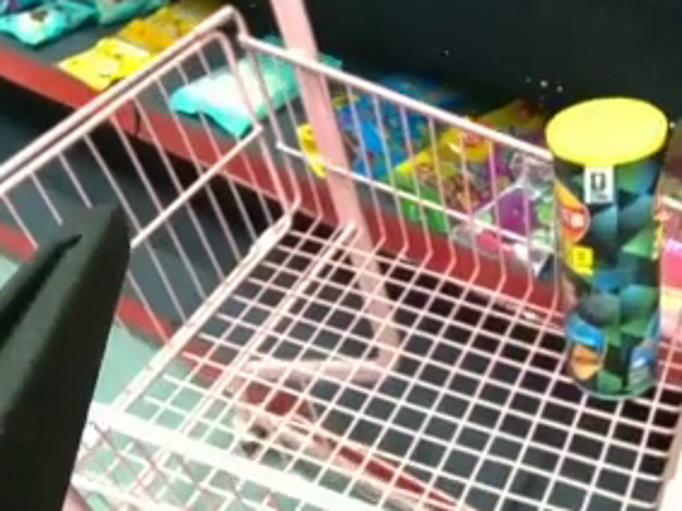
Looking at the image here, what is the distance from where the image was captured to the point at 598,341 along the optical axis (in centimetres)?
52.4

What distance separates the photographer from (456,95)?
3.362ft

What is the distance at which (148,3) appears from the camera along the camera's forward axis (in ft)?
4.022

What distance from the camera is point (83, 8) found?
1219mm

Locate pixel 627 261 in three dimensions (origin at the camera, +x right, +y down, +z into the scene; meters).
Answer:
(0.181, 0.005, 0.481)

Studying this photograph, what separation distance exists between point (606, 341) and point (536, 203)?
31.0 cm

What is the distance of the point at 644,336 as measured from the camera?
52.0cm

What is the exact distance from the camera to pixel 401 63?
3.527 feet

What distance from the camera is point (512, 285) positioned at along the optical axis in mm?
785

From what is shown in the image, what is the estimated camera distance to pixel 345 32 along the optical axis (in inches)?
43.22

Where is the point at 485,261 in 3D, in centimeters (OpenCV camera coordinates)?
(15.1, 0.8, 79.3)

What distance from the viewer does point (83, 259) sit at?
0.371 feet

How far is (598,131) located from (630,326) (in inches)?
5.43

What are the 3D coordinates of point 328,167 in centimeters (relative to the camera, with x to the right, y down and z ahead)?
(-0.9, -8.0, 72.7)
